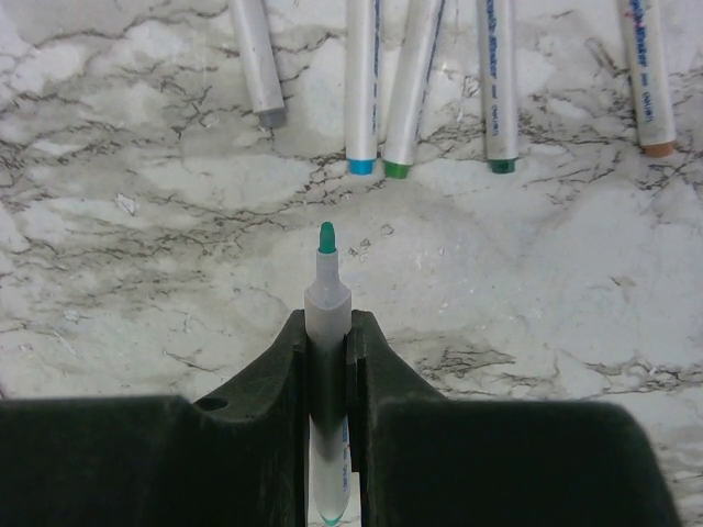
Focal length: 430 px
> From the camera's viewpoint, is pixel (232, 73) closer in than pixel (477, 328)? (yes/no)
yes
> Is pixel (165, 67) or is pixel (219, 245) the farther one from the camera?
pixel (219, 245)
> Depth to pixel (21, 56), please.
18 cm
> How long would a straight line from pixel (207, 18) to pixel (477, 328) be?
19 cm
